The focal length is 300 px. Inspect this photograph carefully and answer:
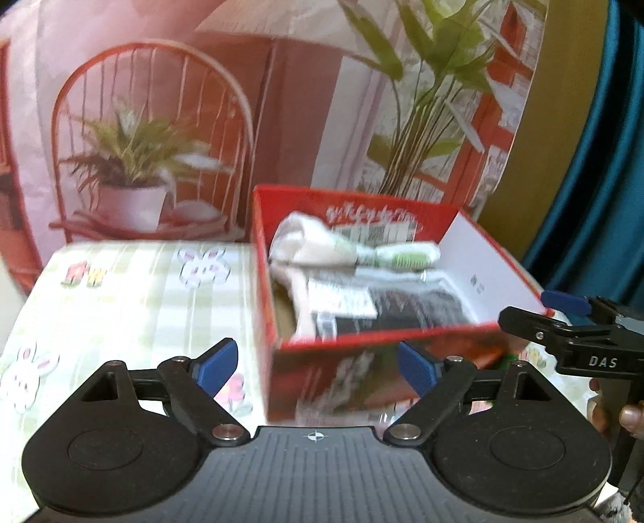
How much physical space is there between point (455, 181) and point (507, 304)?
1.073ft

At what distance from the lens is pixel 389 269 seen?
384 mm

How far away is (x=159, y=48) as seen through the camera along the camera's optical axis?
0.31 meters

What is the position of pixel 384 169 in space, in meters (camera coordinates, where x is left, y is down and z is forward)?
(-0.128, -0.185, 0.531)

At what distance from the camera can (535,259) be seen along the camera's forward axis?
2.248 feet

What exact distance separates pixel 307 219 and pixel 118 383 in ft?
0.91

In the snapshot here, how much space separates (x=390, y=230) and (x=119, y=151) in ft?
1.47

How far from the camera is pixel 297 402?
22.4 centimetres

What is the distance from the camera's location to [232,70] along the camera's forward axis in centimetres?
35.4

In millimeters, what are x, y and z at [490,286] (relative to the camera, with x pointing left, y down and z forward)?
(-221, 21, 336)

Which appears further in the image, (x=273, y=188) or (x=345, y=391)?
(x=273, y=188)

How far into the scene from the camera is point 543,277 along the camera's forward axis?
0.69 metres

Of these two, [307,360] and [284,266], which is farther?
[284,266]

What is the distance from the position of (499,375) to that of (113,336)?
1.144 ft

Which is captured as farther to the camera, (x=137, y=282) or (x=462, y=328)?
(x=137, y=282)

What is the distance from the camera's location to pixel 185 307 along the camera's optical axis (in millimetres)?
334

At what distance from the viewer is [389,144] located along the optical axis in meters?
0.49

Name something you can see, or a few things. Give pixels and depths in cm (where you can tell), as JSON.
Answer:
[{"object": "teal curtain", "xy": [604, 161]}, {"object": "red cardboard box", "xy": [362, 342], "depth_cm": 18.7}]
